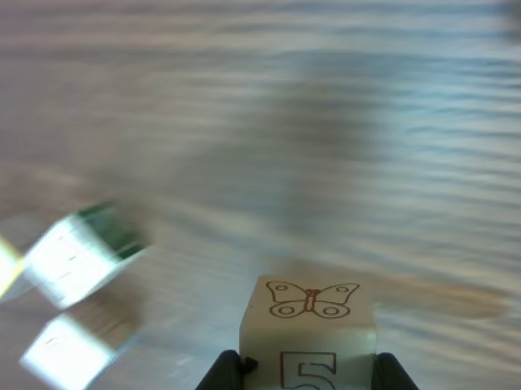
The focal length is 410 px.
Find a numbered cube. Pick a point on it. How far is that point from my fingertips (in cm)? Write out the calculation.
Where the fingertips would meet: at (321, 374), depth ~ 9.5 cm
Numbered cube: at (307, 331), depth ~ 8.6 cm
Ahead = object depth - fingertip depth = 8.6 - 9.5 = -0.9 cm
Right of the fingertips ~ -0.3 cm
Down from the fingertips ~ -1.2 cm
Distance = sqrt(ahead**2 + right**2 + down**2) = sqrt((-0.9)**2 + (-0.3)**2 + (-1.2)**2) = 1.5 cm
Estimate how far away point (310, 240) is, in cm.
19.6
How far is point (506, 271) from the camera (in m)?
0.194
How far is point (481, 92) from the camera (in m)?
0.179
